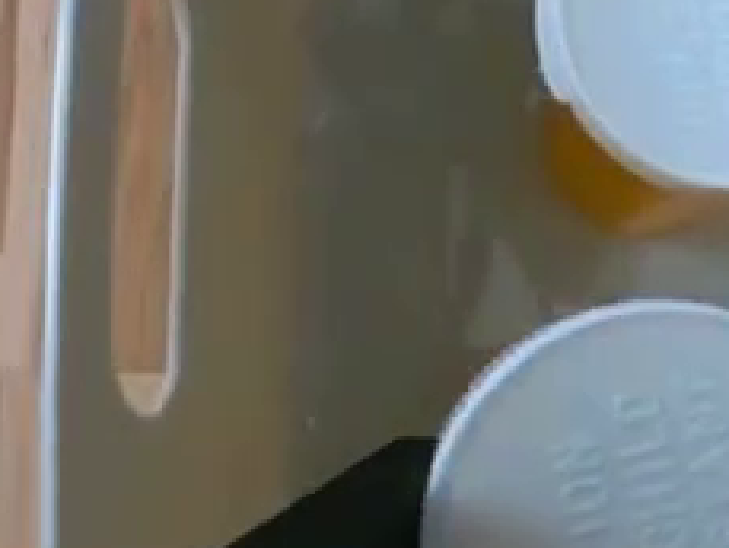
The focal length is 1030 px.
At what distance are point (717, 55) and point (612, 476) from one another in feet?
0.173

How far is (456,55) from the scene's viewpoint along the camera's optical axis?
18.9cm

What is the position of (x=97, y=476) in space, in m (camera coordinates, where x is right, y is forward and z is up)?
(-0.030, 0.125, -0.023)

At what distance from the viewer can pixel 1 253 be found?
198mm

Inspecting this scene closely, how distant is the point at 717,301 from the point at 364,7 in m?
0.083

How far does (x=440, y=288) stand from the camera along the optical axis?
185 mm

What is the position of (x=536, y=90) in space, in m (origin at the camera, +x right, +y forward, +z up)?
(0.031, 0.186, 0.033)

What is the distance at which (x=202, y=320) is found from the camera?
15.8 cm

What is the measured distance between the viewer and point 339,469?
18.3 cm

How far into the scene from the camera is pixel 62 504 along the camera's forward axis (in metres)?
0.118

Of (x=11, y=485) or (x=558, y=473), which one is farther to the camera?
(x=11, y=485)

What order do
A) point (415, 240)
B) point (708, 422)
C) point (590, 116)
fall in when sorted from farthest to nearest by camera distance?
point (415, 240), point (590, 116), point (708, 422)

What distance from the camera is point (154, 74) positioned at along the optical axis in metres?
0.196

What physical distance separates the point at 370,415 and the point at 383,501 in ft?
0.316

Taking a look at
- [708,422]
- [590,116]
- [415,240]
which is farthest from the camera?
[415,240]

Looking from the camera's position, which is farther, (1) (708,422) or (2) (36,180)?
(2) (36,180)

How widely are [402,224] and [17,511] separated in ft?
0.273

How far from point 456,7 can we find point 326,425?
0.258ft

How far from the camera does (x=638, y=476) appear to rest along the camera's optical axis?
0.293 ft

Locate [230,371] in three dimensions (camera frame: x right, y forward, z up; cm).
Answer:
(-2.0, 16.6, -1.5)

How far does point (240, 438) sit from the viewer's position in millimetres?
168

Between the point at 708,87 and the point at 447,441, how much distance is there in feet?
0.172
